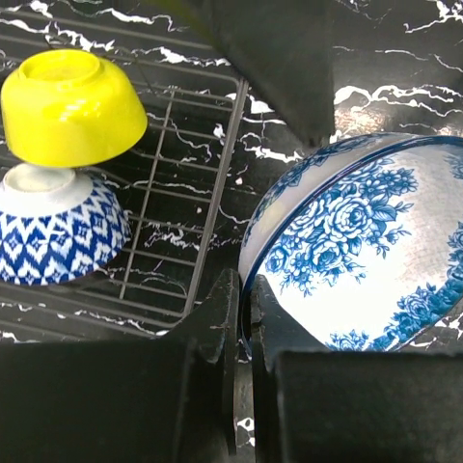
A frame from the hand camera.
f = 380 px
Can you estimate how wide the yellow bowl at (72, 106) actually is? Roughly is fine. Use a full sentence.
The estimated width of the yellow bowl at (72, 106) is 102 mm.
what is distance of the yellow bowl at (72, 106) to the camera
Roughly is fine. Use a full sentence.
Judging by eye, the yellow bowl at (72, 106) is 270 mm from the camera.
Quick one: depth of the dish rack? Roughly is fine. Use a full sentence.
The dish rack is at a depth of 345 mm.
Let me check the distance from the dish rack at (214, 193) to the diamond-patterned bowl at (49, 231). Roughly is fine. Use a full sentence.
The distance separating the dish rack and the diamond-patterned bowl at (49, 231) is roughly 140 mm.
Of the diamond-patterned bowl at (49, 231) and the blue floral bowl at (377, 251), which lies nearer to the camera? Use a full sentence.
In the comparison between the diamond-patterned bowl at (49, 231) and the blue floral bowl at (377, 251), the closer to the camera is the blue floral bowl.
